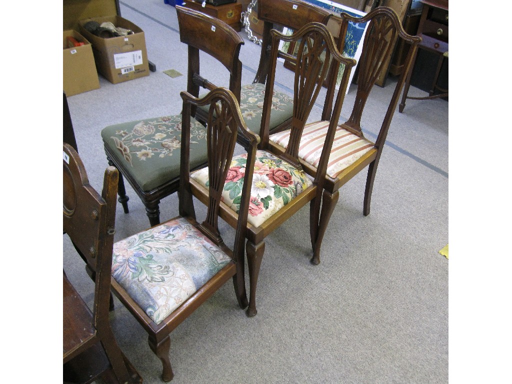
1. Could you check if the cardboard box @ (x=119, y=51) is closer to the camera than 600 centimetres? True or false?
true
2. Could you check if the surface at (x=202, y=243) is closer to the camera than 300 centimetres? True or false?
true
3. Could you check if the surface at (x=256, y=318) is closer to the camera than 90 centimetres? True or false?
false
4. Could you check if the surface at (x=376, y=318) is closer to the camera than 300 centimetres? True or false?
true
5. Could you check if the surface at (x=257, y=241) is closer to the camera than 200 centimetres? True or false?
true
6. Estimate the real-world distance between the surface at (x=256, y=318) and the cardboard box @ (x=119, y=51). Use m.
1.698 metres
